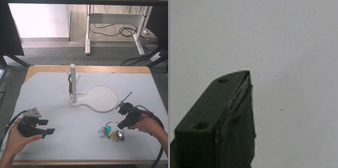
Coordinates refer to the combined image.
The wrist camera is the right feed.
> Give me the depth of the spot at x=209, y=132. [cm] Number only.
7.8
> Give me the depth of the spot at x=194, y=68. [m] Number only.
0.192
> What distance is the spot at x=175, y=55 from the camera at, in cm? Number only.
19.5
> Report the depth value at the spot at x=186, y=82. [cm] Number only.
18.9
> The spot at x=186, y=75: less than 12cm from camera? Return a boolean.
false
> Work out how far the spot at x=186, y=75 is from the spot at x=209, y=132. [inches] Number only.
4.5
